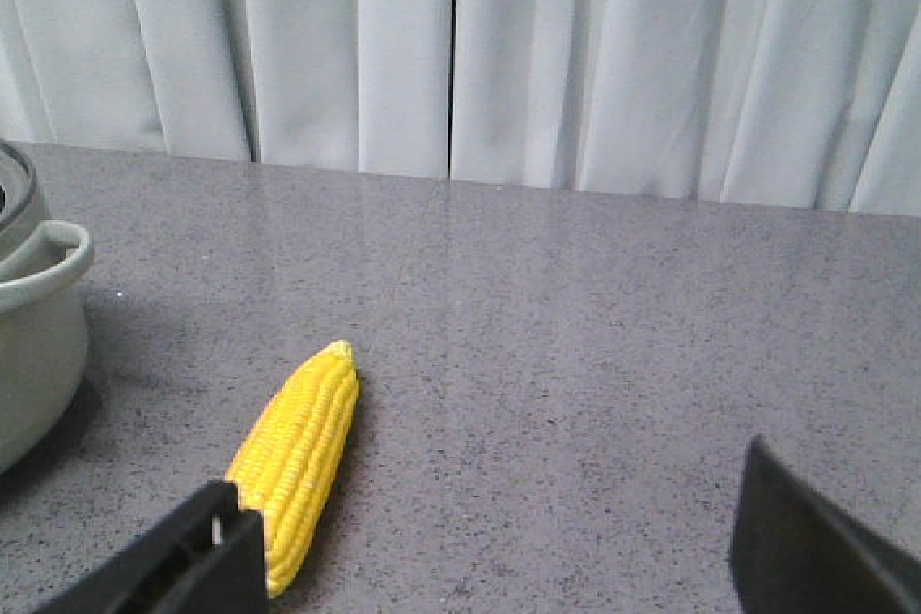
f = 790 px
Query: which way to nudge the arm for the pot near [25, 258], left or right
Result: left
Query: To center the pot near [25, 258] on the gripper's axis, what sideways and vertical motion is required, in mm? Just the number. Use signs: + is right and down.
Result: [-219, 37]
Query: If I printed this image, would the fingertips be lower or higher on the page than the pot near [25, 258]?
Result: lower
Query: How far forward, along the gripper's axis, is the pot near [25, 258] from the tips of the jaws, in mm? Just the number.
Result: 263
